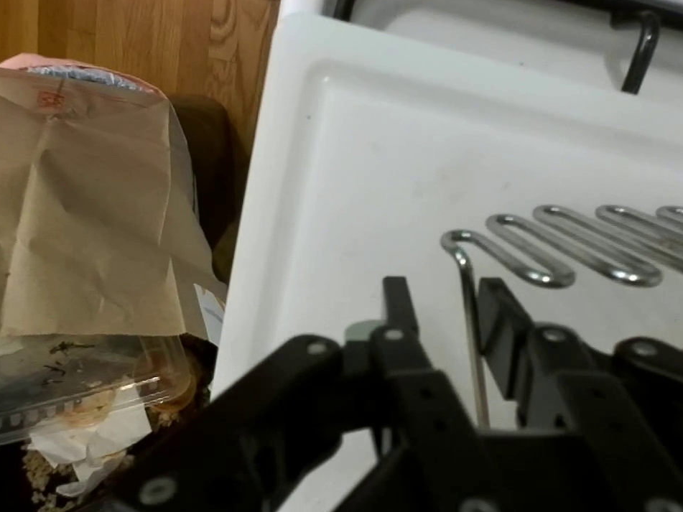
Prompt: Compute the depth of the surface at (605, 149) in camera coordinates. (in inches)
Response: 7.3 in from the camera.

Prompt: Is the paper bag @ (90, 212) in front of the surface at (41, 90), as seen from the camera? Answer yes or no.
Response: Yes.

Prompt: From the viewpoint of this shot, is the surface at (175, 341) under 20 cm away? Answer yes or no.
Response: No.

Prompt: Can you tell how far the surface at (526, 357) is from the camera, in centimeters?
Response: About 13.3 cm.

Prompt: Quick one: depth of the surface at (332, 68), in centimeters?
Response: The depth is 17.7 cm.

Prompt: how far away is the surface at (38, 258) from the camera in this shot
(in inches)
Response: I'd estimate 13.9 in.

